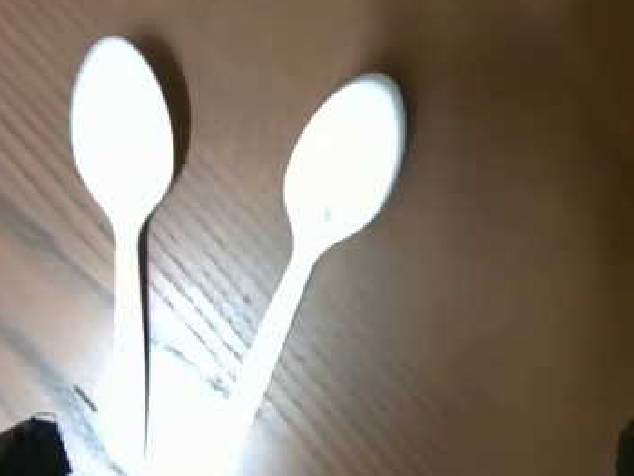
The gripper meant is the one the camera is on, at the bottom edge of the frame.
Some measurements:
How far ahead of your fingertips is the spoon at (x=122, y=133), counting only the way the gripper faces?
14.4 centimeters forward.
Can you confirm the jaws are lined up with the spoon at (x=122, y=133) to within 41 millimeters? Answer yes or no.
No
